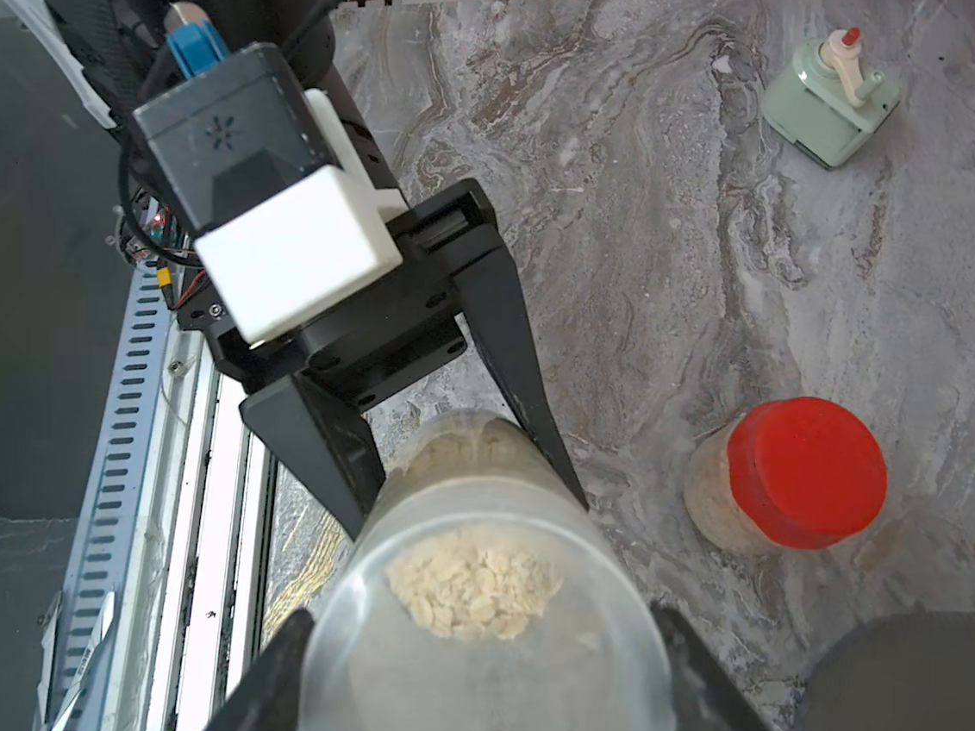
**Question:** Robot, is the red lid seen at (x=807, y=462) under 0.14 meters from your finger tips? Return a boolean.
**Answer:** False

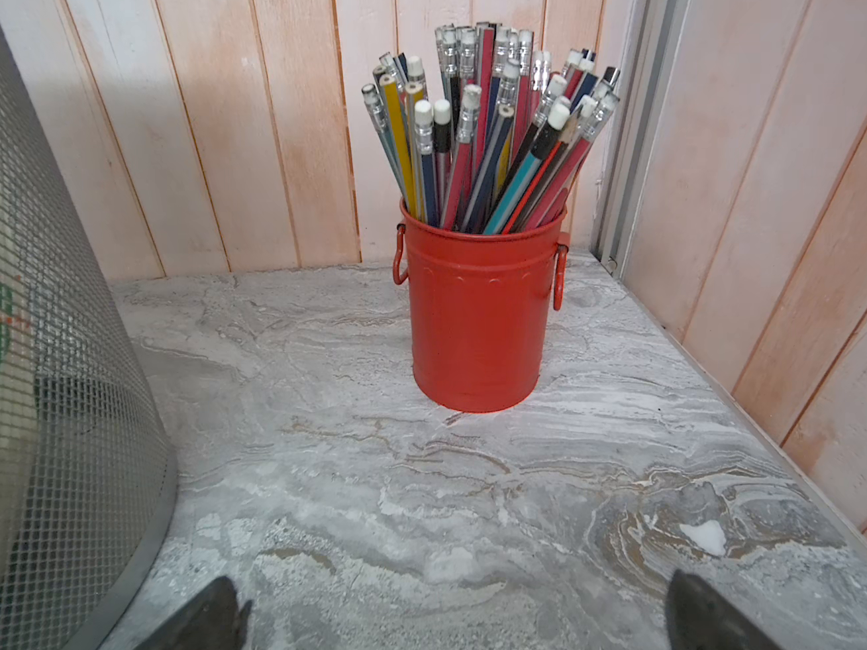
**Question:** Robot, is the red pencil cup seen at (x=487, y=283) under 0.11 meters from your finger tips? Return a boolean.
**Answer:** False

